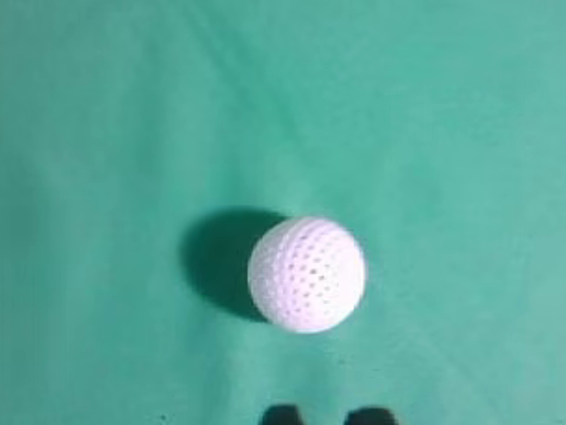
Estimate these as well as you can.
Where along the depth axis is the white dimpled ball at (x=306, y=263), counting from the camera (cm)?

Approximately 30.5 cm.

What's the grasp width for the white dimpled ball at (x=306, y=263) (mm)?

Somewhere near 40 mm.

